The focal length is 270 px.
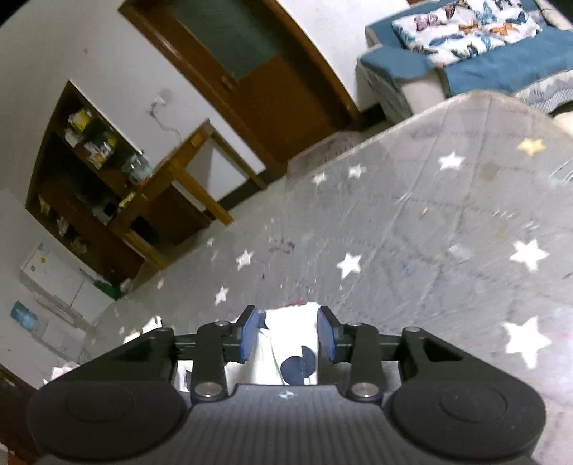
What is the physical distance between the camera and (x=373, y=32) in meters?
1.21

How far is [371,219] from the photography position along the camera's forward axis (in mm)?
227

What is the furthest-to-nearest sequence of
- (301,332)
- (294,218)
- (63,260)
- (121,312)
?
(63,260) > (121,312) > (294,218) > (301,332)

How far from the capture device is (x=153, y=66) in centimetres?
150.5

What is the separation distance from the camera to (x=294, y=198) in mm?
335

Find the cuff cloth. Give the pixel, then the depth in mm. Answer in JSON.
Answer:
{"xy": [297, 351], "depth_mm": 138}

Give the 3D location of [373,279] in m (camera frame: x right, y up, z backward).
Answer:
(0.062, -0.022, -0.183)

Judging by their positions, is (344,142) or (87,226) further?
(87,226)

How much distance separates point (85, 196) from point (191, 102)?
2397 millimetres

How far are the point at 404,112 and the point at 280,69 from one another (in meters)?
1.19

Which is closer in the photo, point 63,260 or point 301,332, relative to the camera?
point 301,332

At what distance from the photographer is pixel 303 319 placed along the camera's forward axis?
152 mm

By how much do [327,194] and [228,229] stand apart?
6.67 inches

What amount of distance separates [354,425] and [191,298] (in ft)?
1.03

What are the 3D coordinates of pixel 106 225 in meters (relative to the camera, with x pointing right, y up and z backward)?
(-2.576, 0.332, -3.180)

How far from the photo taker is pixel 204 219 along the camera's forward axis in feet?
8.18

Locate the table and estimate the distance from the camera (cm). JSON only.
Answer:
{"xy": [412, 233], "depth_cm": 18.8}

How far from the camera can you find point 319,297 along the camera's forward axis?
203 millimetres

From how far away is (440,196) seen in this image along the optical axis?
0.629ft
